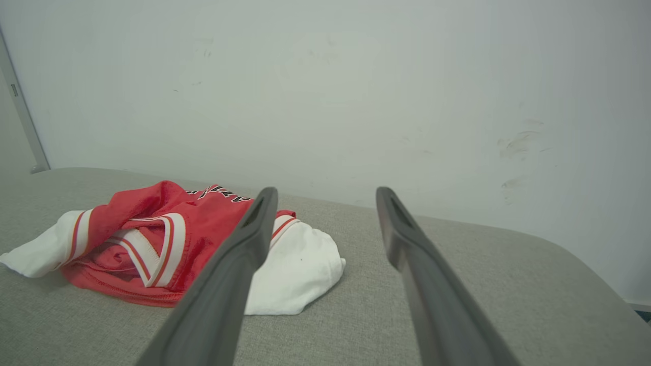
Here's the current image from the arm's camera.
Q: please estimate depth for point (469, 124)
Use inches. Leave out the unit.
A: 21.6
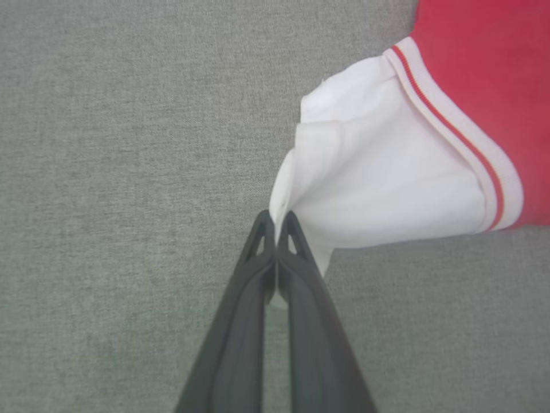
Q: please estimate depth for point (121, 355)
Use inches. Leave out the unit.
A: 5.4
